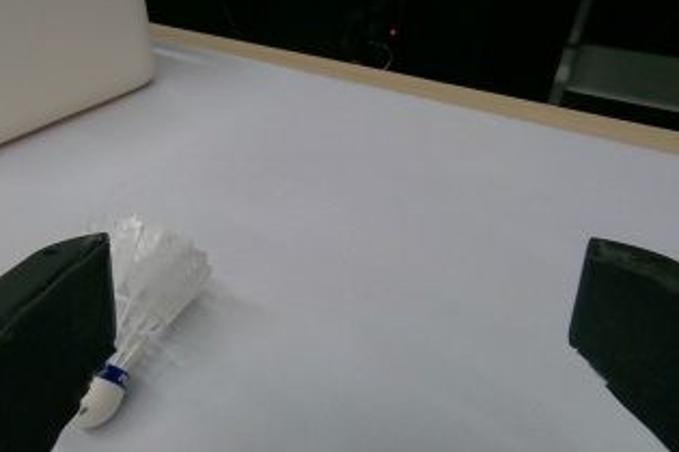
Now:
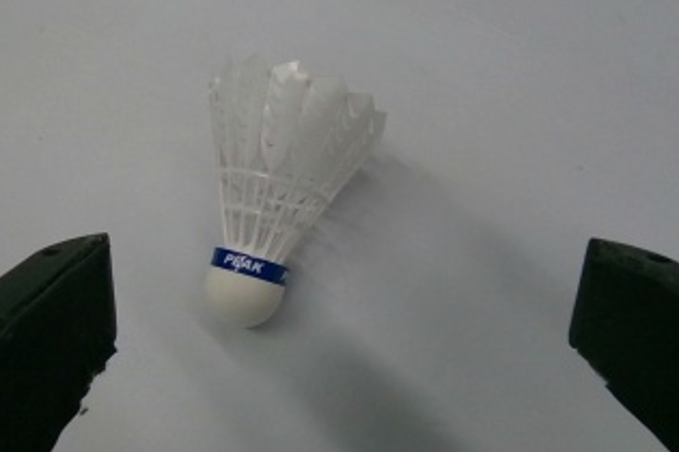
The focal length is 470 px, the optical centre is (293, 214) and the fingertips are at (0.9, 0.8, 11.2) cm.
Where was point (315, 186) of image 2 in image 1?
[153, 307]
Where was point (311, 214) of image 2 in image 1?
[153, 331]
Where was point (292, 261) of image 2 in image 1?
[139, 377]
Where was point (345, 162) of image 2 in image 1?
[174, 286]
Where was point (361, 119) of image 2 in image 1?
[184, 254]
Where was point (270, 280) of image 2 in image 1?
[112, 381]
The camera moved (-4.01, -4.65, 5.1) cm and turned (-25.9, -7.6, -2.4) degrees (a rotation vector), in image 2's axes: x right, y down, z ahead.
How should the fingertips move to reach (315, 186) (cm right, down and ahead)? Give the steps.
In image 1: (153, 307)
Lens distortion: small
Corrected for the turn = (153, 307) rotated by (25.9, 7.6, 2.4) degrees = (219, 86)
Shift in y = 86 - 186 = -100 px
Pixels from centre = 86 - 214 = -128 px
Depth = (focal length * move down - pixels from centre * move ahead) / shift = (470 * (-4.65) - (-128) * 5.1) / (-100) = (-2185.5 - (-652.8)) / (-100) = -1532.7 / (-100) = 15.3 cm
Right of the camera = (x - centre x) * depth / focal length = (315 - 293) * 15.3 / 470 = 0.7 cm
Down from the camera = (y - centre y) * depth / focal length = (186 - 214) * 15.3 / 470 = -0.9 cm
From the fingertips = (right, down, depth) - fingertips = (0.7, -0.9, 15.3) - (0.9, 0.8, 11.2) = (-0.2, -1.7, 4.1) cm
Between the fingers? no
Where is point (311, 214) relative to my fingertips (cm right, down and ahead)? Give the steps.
In image 1: (153, 331)
Lens distortion: small
Corrected for the turn = (153, 331) rotated by (25.9, 7.6, 2.4) degrees = (220, 110)
Shift in y = 110 - 214 = -104 px
Pixels from centre = 110 - 214 = -104 px
Depth = (focal length * move down - pixels from centre * move ahead) / shift = (470 * (-4.65) - (-104) * 5.1) / (-104) = (-2185.5 - (-530.4)) / (-104) = -1655.1 / (-104) = 15.9 cm
Right of the camera = (x - centre x) * depth / focal length = (311 - 293) * 15.9 / 470 = 0.6 cm
Down from the camera = (y - centre y) * depth / focal length = (214 - 214) * 15.9 / 470 = 0.0 cm
From the fingertips = (right, down, depth) - fingertips = (0.6, 0.0, 15.9) - (0.9, 0.8, 11.2) = (-0.3, -0.8, 4.7) cm
Between the fingers? no
